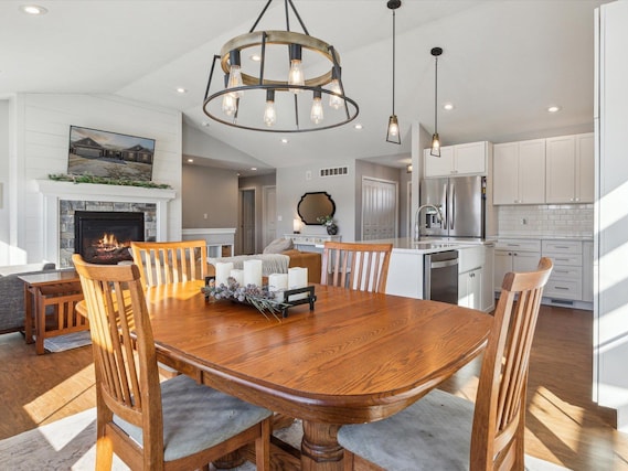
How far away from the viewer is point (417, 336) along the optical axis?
1.25m

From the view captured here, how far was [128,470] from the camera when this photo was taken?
179cm

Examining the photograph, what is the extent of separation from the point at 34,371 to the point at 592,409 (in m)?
3.73

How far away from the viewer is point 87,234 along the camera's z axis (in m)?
5.94

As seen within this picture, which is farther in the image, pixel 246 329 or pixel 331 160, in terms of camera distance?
pixel 331 160

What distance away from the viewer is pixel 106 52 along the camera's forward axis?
166 inches

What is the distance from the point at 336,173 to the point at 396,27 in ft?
14.6

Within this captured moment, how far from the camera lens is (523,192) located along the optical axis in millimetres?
5435

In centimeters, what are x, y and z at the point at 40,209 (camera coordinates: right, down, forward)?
(-381, -37, 555)

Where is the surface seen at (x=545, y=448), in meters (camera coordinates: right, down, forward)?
(1.15, 1.05, 1.89)

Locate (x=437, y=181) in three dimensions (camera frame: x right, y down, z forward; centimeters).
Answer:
(183, -80, 569)

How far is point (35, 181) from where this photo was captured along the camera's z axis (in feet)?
17.9

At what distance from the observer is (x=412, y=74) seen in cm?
484

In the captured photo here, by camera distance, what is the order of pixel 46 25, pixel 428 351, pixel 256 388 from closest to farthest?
pixel 256 388
pixel 428 351
pixel 46 25

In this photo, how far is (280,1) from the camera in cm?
355

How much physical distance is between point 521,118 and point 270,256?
3.86 m

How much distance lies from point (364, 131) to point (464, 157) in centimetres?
188

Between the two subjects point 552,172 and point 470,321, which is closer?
point 470,321

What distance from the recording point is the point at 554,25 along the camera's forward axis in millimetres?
3600

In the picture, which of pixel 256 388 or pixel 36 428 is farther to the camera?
pixel 36 428

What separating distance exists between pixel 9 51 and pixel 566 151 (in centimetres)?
643

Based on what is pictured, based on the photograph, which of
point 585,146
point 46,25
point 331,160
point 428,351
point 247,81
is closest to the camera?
point 428,351

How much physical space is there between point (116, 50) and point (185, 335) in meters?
4.08
